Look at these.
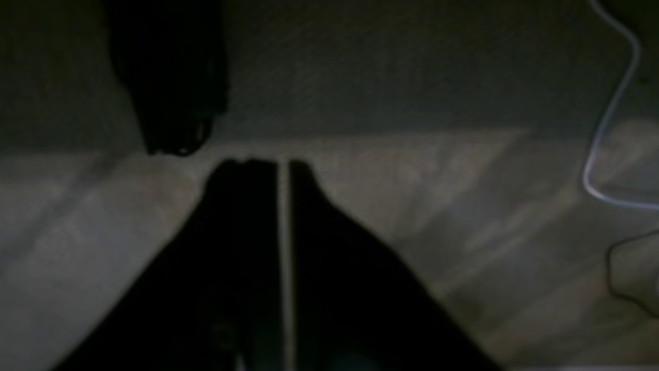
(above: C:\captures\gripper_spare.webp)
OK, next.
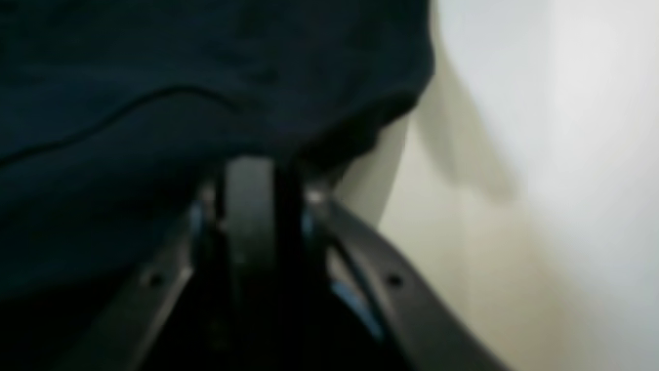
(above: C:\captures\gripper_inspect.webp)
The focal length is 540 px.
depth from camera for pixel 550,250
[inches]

9.1 in.

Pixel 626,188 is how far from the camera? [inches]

9.8 in.

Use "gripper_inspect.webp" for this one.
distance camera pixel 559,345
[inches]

8.4 in.

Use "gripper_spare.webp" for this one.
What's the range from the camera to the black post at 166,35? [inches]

22.7 in.

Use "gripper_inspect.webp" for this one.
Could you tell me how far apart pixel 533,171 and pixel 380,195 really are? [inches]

2.8 in.

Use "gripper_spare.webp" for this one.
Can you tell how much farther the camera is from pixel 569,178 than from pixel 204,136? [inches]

5.5 in.

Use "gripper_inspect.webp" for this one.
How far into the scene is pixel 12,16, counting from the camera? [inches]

8.5 in.

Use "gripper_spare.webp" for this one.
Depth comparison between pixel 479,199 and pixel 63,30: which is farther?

Pixel 479,199.

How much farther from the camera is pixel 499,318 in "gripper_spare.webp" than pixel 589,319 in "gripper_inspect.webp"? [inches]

33.0 in.

